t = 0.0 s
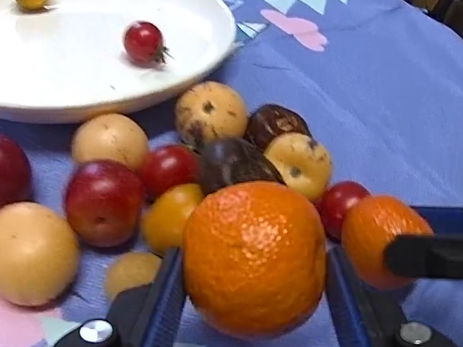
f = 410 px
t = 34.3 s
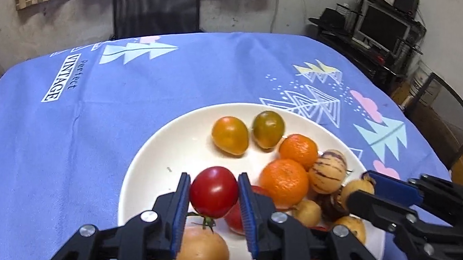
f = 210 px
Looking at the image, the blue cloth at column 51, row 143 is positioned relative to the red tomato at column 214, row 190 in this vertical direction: up.
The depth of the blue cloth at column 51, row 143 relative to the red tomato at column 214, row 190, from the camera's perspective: farther.
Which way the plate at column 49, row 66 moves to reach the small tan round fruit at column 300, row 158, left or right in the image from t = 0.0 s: right.
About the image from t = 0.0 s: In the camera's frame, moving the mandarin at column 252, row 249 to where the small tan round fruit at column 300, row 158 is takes 2.4 cm to the right, 2.0 cm up and 11.5 cm forward.
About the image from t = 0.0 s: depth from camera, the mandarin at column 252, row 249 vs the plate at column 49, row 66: closer
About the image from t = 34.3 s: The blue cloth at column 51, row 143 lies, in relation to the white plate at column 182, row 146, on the left side of it in the image.
